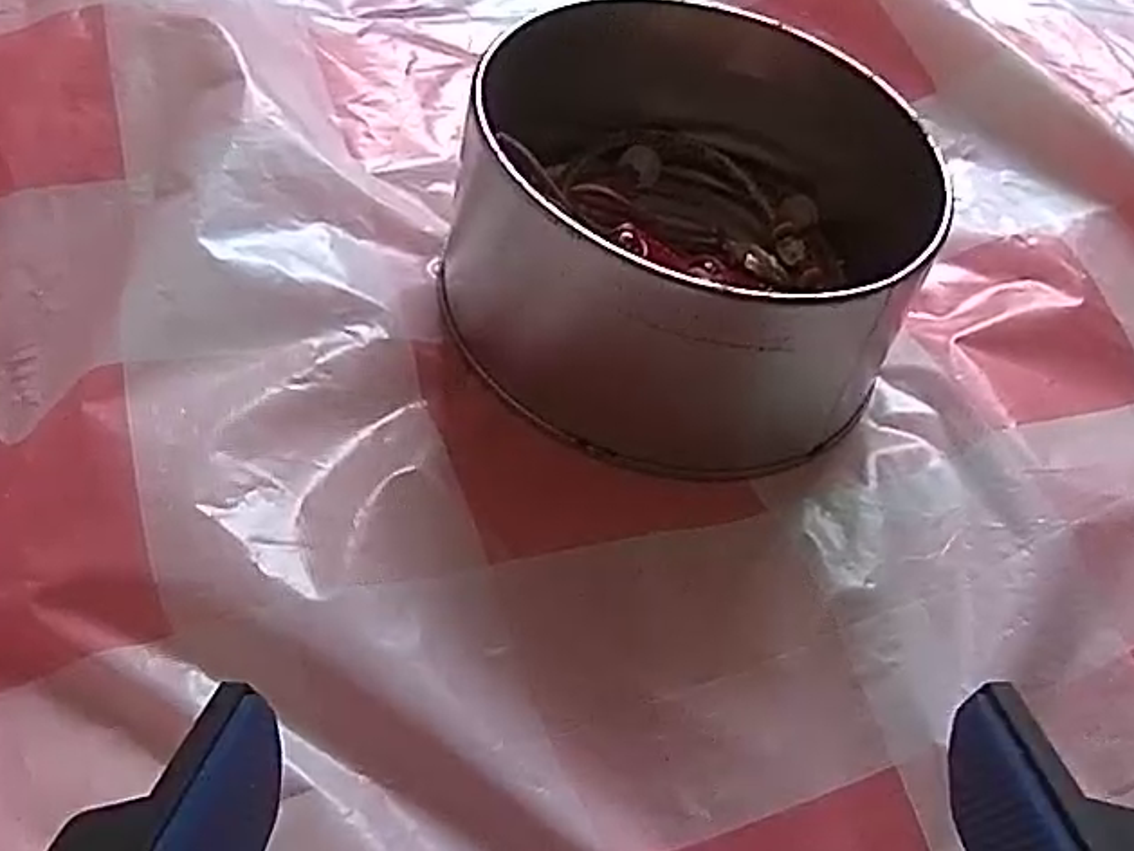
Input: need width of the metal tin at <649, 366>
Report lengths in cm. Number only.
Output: 8.7
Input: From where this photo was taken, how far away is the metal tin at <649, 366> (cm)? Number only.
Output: 19.6
